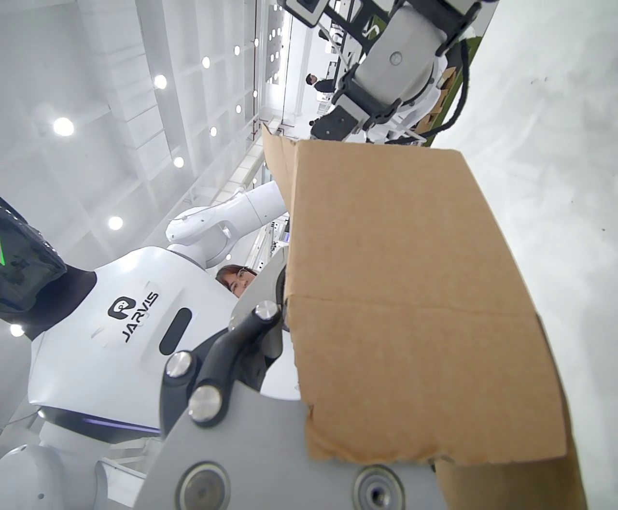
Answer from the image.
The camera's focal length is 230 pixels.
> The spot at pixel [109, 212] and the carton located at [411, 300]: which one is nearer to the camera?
carton located at [411, 300]
